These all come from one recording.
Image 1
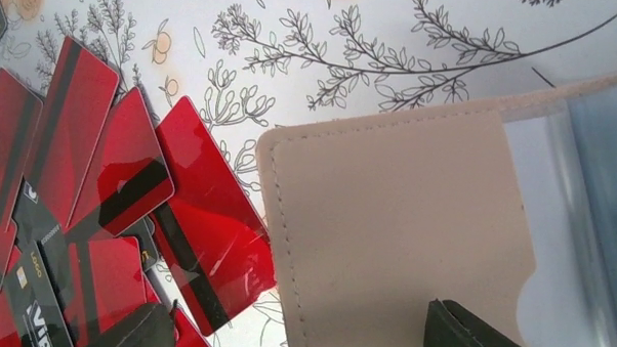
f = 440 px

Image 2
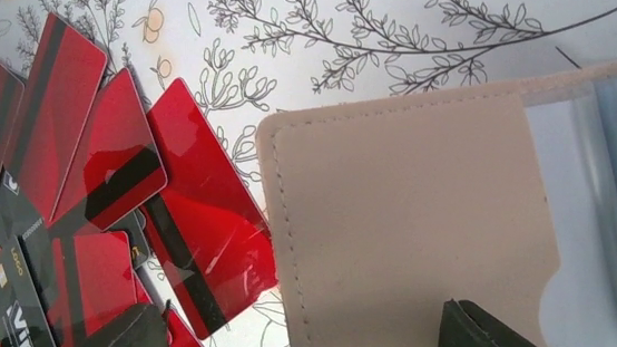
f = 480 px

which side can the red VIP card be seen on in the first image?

Left.

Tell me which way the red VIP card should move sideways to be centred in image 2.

Right.

